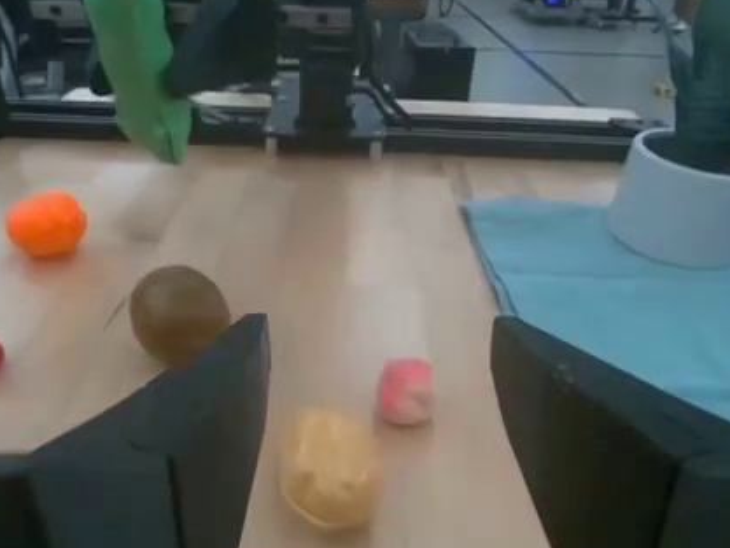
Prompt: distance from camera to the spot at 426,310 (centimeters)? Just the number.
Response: 37.4

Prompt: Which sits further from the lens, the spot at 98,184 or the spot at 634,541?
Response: spot at 98,184

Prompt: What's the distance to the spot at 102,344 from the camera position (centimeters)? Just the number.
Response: 32.3

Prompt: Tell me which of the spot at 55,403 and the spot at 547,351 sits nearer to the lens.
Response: spot at 547,351

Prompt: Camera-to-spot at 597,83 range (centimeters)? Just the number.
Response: 354.8

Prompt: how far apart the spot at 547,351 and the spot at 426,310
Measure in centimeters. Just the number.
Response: 28.3

